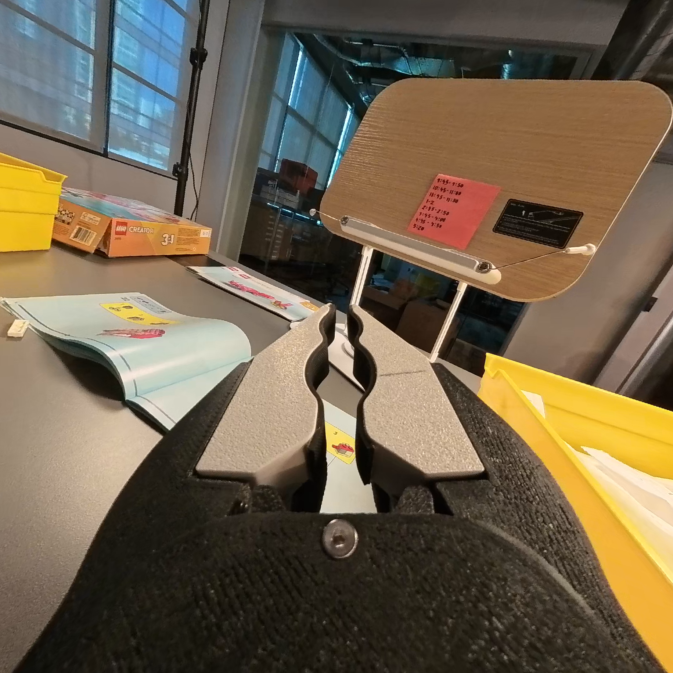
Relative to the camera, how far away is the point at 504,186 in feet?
1.048

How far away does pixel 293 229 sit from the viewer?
13.642ft

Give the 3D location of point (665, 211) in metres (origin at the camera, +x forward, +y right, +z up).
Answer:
(2.788, 3.193, 1.215)

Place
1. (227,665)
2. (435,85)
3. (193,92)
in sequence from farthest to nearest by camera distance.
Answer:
1. (193,92)
2. (435,85)
3. (227,665)

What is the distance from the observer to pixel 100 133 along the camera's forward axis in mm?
2526

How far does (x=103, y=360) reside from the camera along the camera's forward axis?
21.4 centimetres

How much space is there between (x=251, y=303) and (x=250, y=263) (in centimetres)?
369.0

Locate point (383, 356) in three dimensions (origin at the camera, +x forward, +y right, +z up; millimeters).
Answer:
(99, 16, -6)

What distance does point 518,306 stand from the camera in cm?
361.6

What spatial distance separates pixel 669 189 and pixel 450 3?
2632mm

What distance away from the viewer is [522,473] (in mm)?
63

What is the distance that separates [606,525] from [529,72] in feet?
13.906

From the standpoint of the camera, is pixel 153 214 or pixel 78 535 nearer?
pixel 78 535

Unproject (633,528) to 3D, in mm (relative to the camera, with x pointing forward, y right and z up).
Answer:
(91, 92, -59)

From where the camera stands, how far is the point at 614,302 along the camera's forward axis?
3075 mm

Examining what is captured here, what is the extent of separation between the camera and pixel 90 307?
1.021 ft

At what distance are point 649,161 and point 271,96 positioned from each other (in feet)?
13.127

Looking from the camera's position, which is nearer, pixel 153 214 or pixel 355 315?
pixel 355 315

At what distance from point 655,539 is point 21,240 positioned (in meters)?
0.614

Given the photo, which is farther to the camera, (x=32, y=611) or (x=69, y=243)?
(x=69, y=243)

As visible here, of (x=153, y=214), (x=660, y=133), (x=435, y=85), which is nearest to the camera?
(x=660, y=133)

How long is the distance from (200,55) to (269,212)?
3.114 m

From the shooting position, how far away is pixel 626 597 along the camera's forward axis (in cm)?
8.8
